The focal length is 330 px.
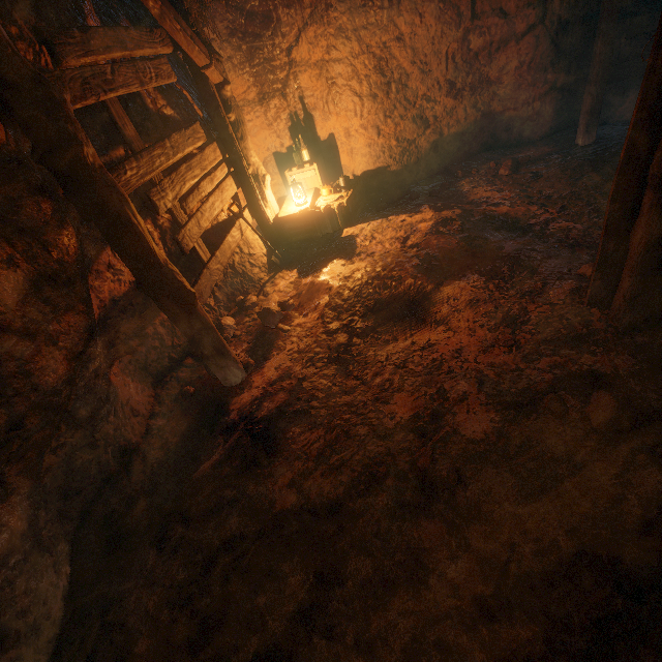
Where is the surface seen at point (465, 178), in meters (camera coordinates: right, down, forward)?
(2.60, -2.94, 6.38)

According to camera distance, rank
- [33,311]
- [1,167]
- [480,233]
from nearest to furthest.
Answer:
[1,167] < [33,311] < [480,233]

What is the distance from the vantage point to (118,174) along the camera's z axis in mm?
3029

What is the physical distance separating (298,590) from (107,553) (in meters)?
1.87

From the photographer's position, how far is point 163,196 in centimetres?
360

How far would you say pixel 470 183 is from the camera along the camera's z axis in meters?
6.17

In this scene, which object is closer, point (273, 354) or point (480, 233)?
point (273, 354)

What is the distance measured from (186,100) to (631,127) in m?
5.16

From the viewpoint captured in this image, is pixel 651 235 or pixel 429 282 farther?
pixel 429 282

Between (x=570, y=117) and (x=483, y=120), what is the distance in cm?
167

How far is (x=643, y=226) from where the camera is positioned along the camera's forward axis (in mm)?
2445

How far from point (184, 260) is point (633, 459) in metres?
5.06

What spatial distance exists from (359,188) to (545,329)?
173 inches

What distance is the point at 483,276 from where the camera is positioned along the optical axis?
4082 millimetres

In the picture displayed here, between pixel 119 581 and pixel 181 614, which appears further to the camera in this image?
pixel 119 581

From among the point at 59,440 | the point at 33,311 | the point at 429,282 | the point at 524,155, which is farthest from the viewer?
the point at 524,155

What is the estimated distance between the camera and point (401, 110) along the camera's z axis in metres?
6.20

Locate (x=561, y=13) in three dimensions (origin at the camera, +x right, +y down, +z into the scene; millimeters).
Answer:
(3629, -4999, 5219)

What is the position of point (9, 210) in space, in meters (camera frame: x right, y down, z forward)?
(-2.36, -0.88, 2.43)

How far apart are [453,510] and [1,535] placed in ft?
10.8

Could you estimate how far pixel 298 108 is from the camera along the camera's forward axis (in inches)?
256

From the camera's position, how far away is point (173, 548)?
2.72 meters

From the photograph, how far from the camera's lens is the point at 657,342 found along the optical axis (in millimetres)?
2834
